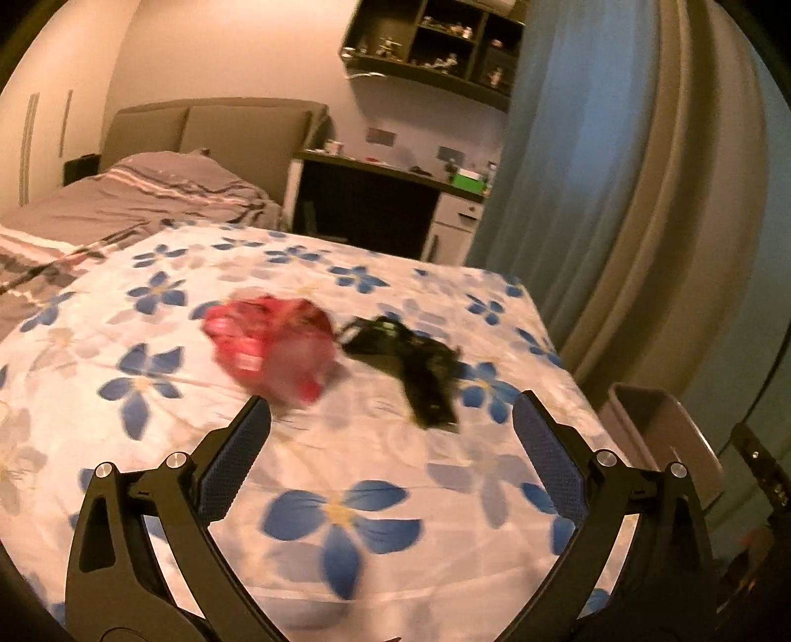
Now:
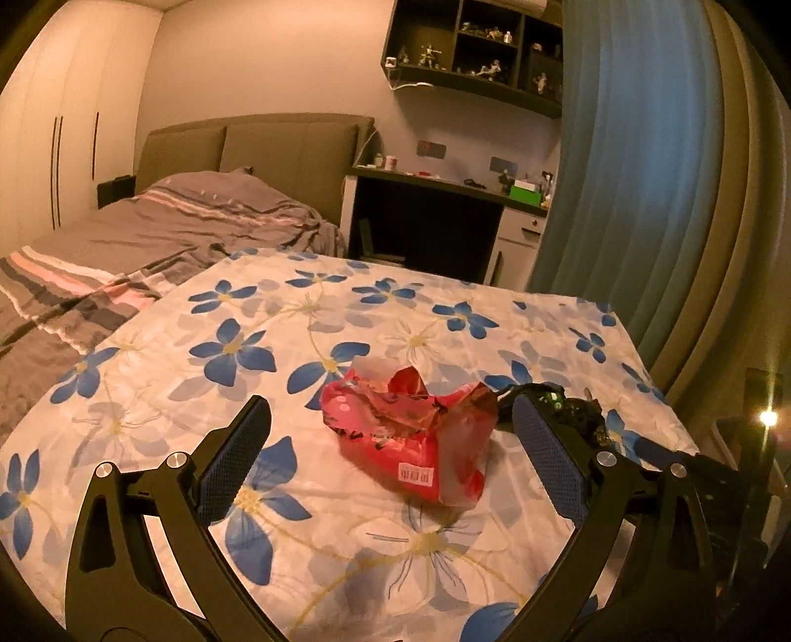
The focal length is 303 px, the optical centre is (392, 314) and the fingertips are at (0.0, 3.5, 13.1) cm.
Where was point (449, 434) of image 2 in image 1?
[283, 341]
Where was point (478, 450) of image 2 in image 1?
[317, 364]
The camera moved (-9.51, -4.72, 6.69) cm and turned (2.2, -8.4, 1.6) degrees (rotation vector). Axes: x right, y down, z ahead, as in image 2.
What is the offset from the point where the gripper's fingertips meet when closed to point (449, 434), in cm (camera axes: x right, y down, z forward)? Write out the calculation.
Same point in image 1: (283, 341)
Lens distortion: too large to triangulate
Estimated depth ≈ 19.3 cm
Right of the camera ≈ 3.9 cm
Down from the camera ≈ 8.2 cm
From the fingertips = (right, down, depth) − fingertips = (3.9, 8.2, 19.3) − (0.0, 3.5, 13.1) = (3.9, 4.7, 6.2) cm
Is that point where the fingertips would close? no
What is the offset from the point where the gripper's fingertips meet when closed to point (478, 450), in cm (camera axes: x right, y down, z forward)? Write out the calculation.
Same point in image 1: (317, 364)
Lens distortion: too large to triangulate
Estimated depth ≈ 21.1 cm
Right of the camera ≈ 6.7 cm
Down from the camera ≈ 10.6 cm
From the fingertips = (right, down, depth) − fingertips = (6.7, 10.6, 21.1) − (0.0, 3.5, 13.1) = (6.7, 7.1, 8.0) cm
Is that point where the fingertips would close? no
